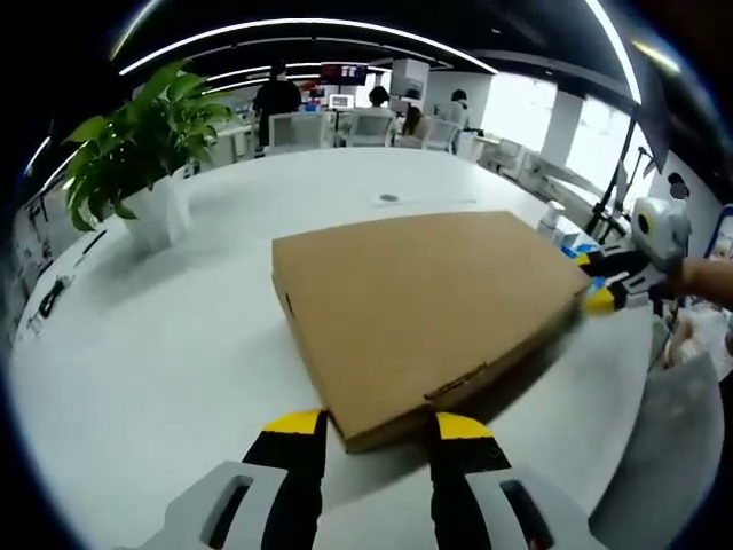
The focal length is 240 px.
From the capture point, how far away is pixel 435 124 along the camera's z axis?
7.441 ft

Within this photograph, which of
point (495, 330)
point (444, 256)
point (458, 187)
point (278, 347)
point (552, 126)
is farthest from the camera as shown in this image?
point (552, 126)

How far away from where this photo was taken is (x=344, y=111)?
187.7 cm

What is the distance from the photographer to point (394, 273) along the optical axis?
0.156 metres

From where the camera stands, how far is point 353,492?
13.4cm

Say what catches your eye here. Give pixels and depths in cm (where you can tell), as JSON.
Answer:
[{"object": "white round table", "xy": [172, 332], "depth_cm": 20.1}, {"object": "shoe box", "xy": [424, 304], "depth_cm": 13.9}, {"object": "potted plant", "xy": [143, 155]}]

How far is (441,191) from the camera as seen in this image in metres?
0.559

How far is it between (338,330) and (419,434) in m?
0.118

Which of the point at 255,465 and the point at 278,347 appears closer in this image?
the point at 255,465

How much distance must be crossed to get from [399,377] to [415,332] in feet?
0.091

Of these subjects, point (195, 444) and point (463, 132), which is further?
point (463, 132)

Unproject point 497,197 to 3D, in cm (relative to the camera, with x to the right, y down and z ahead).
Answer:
(35.5, -30.7, 61.7)

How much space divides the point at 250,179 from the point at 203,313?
0.502m

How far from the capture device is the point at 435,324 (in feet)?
0.425

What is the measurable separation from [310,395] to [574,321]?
14.64 inches

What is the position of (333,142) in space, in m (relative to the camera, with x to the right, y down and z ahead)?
(-0.493, -1.703, 2.187)

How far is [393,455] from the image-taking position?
0.518 ft

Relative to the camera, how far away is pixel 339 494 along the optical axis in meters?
0.132
